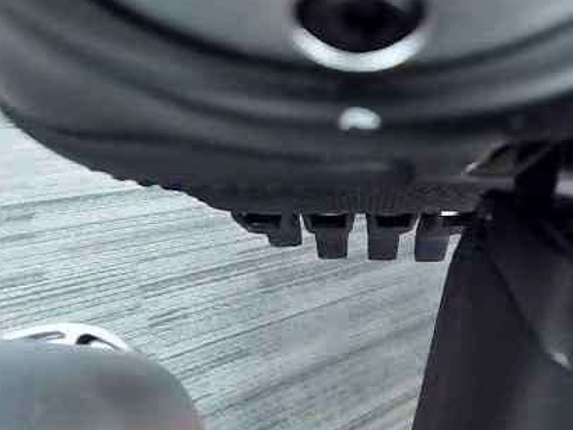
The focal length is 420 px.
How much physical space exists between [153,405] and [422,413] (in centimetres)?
8.6

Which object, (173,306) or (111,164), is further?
(173,306)

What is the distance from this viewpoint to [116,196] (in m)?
0.597

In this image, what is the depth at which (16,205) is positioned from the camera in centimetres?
55.9

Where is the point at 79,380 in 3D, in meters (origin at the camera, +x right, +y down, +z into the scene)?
(-0.044, 0.036, 0.097)

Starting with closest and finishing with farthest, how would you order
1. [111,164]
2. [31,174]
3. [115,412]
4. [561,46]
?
[561,46] → [111,164] → [115,412] → [31,174]

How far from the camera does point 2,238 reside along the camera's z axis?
0.543 metres

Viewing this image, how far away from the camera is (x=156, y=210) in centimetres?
60.7

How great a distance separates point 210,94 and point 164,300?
55.7 centimetres

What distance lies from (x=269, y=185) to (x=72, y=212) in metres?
0.564

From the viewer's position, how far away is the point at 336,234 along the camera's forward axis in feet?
0.435

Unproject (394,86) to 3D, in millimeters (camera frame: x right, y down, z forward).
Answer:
(12, -14, 47)

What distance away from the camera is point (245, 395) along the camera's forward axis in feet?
1.860

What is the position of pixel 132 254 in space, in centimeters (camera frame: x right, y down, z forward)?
(-19.3, 5.3, 58.0)

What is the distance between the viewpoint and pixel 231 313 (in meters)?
0.595

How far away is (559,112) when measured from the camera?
0.144 ft

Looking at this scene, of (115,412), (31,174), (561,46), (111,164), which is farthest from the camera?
(31,174)

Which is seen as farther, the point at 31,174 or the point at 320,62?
the point at 31,174

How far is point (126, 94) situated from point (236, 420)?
581mm

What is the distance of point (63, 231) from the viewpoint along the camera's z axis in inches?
22.23

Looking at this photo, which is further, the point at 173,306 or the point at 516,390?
the point at 173,306

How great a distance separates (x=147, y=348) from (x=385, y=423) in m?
0.373

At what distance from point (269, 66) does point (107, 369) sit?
91mm
